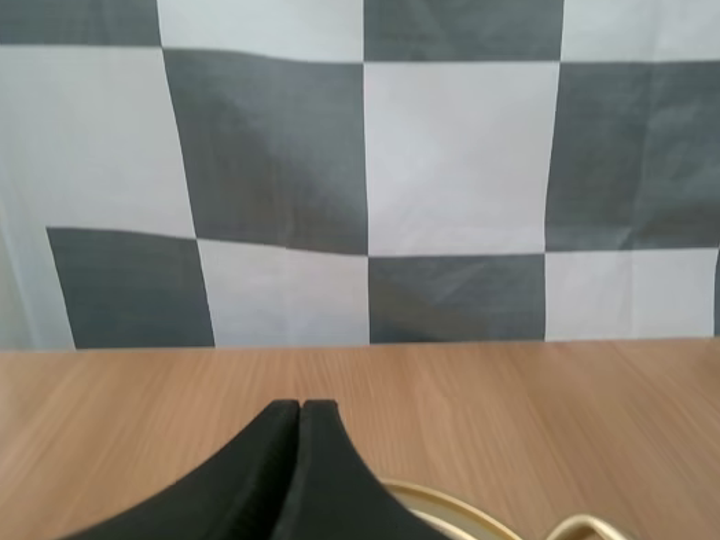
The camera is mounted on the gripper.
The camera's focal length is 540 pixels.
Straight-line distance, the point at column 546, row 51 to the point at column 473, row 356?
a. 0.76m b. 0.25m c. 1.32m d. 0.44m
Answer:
b. 0.25m
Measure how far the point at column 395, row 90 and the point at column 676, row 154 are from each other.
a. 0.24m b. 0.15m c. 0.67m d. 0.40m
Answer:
a. 0.24m
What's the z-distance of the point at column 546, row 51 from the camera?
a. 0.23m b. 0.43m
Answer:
b. 0.43m
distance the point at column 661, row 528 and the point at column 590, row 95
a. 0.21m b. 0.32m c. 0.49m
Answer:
b. 0.32m
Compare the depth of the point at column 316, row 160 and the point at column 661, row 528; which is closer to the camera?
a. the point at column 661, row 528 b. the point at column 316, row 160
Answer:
a. the point at column 661, row 528
